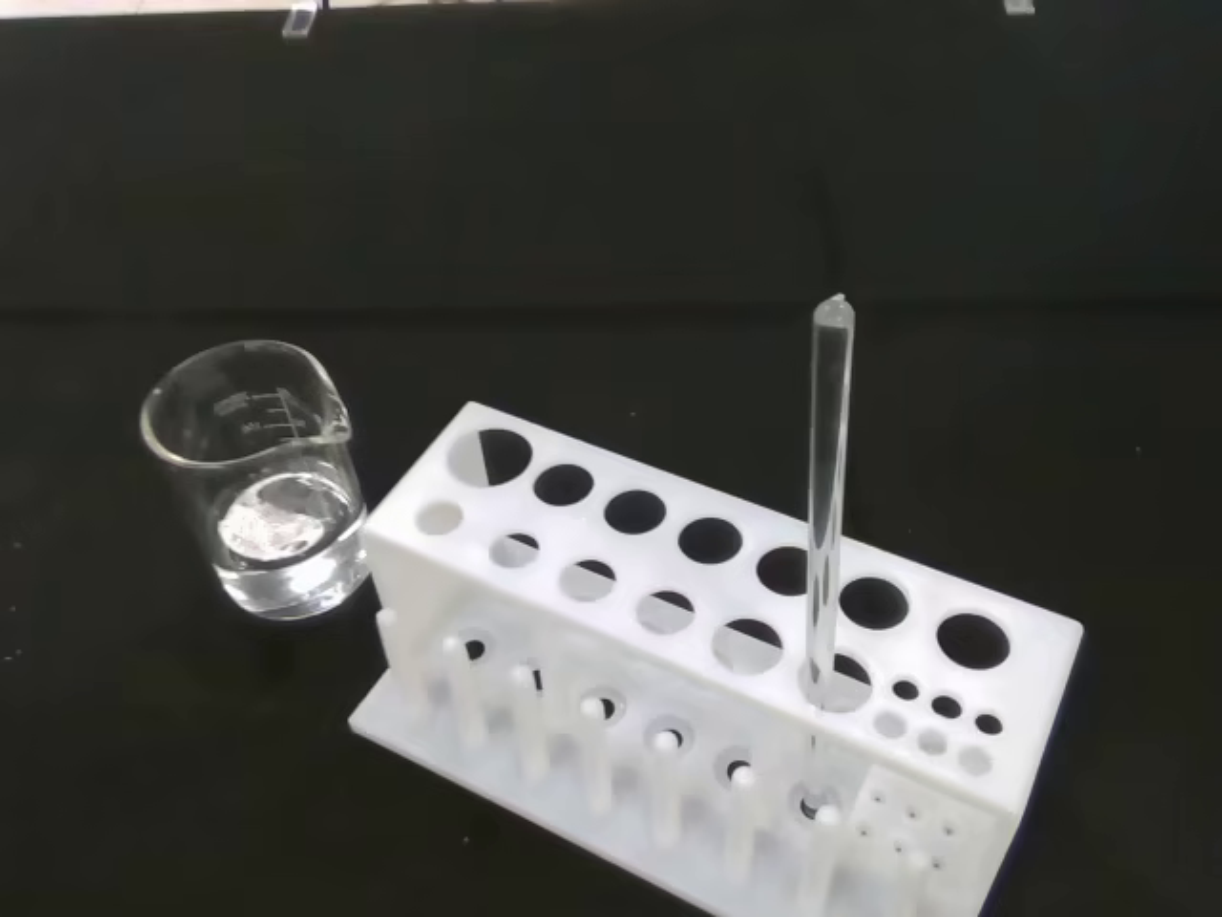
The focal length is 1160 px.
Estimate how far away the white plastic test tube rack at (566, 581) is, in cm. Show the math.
Actual size: about 22.4 cm
Edges: (375, 578), (1023, 814)
Size in the image = sqrt((1023 - 375)^2 + (814 - 578)^2) = 690 px
Distance from the camera = focal length * actual size / size in the image = 1160 * 22.4 / 690 = 37.7 cm
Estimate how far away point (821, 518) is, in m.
0.27
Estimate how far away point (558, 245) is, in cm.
64.3
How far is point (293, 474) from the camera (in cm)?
43.1
